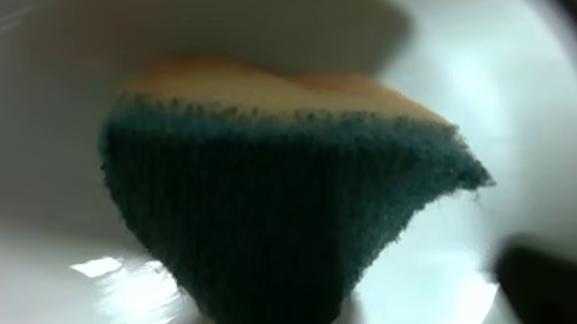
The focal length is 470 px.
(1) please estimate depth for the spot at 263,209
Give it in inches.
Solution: 2.5 in
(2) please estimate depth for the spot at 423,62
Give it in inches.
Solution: 4.1 in
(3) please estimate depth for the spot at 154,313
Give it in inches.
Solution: 4.4 in
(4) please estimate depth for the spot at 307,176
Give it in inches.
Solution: 2.6 in
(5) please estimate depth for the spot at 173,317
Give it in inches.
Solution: 4.4 in
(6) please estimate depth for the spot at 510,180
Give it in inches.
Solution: 5.4 in
